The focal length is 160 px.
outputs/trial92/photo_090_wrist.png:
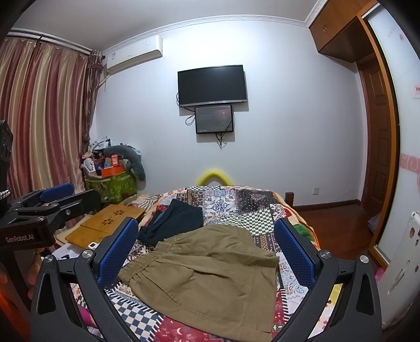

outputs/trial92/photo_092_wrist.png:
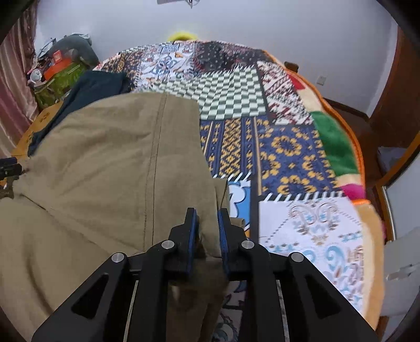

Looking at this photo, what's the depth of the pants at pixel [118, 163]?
Approximately 0.16 m.

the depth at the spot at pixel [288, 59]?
Approximately 1.00 m.

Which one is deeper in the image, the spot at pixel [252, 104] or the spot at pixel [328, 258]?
The spot at pixel [252, 104].

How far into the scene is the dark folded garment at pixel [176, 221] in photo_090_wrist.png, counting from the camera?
Approximately 0.76 m.

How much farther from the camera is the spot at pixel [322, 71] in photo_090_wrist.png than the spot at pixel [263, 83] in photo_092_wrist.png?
1.01 m.

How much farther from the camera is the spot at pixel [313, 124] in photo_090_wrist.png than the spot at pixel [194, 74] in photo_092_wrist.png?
1.13 m.

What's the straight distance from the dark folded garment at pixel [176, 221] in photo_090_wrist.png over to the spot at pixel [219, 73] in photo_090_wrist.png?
Approximately 1.54 m.

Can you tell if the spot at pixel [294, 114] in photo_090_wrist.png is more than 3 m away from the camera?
No.

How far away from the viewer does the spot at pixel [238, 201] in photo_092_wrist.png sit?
Approximately 0.16 m.

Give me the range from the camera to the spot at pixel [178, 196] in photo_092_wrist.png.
Approximately 0.14 m.

